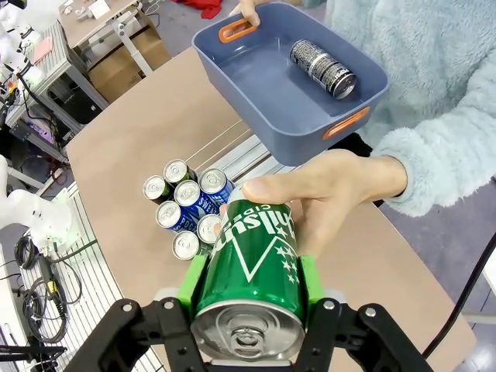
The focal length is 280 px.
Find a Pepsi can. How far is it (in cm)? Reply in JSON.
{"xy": [188, 195], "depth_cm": 50.6}
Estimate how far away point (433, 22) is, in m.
0.30
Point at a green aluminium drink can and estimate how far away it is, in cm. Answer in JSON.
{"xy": [249, 310], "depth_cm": 9.4}
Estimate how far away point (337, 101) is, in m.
0.42
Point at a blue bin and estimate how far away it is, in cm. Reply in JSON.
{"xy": [297, 119], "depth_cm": 42.0}
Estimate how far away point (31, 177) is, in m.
1.99
